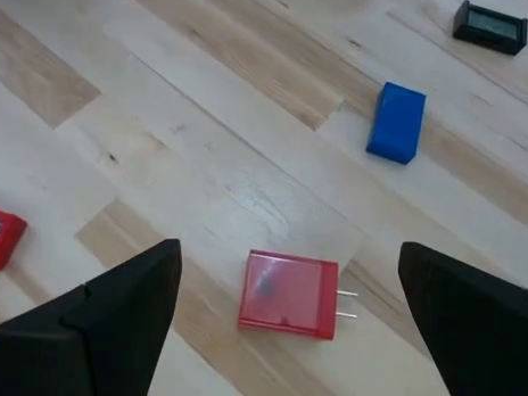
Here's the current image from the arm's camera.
Query: How far forward is the red plug-like block seen at (287, 294), measured from the fingertips along where the gripper points, in cm? Roughly is fine. Don't use digits.
Result: nine centimetres
